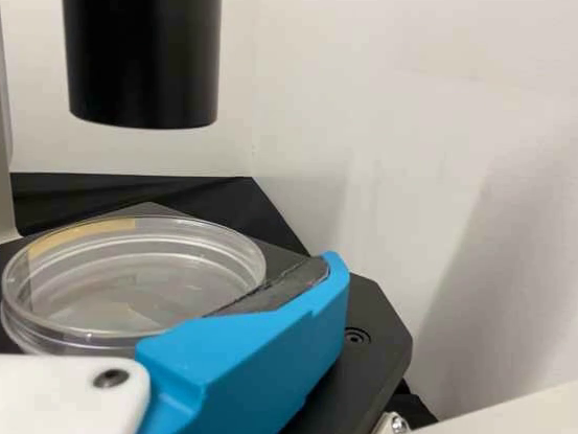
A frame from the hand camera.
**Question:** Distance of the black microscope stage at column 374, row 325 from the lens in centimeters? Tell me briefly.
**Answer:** It's about 17.0 centimeters away.

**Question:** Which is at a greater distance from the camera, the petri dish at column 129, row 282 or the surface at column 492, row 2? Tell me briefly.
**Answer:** The surface at column 492, row 2 is further away.

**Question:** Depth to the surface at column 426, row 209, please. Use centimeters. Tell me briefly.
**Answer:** 37.5 centimeters or so.

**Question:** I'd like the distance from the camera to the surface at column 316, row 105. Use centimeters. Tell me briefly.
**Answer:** The depth is 59.7 centimeters.

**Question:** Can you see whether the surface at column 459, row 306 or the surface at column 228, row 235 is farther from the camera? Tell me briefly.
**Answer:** The farther one is the surface at column 459, row 306.

